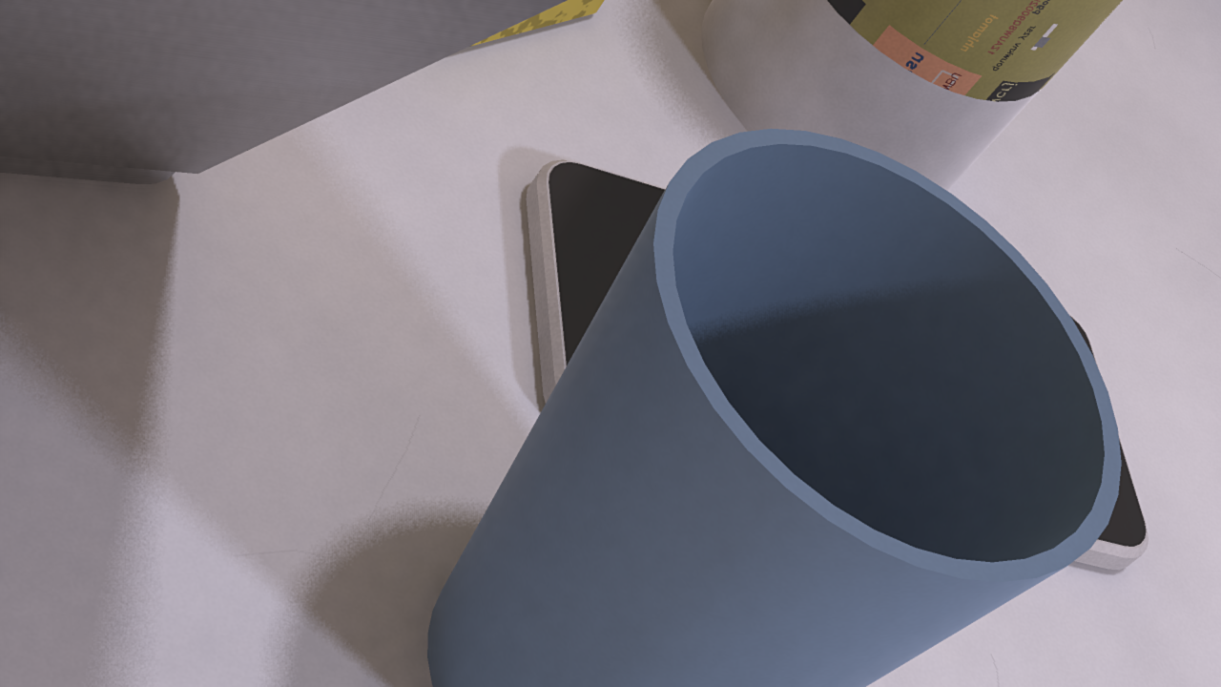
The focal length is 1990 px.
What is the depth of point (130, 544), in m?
0.323
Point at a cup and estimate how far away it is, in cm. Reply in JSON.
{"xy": [838, 383], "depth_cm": 33.2}
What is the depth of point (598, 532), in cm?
28.4
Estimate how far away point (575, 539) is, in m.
0.289
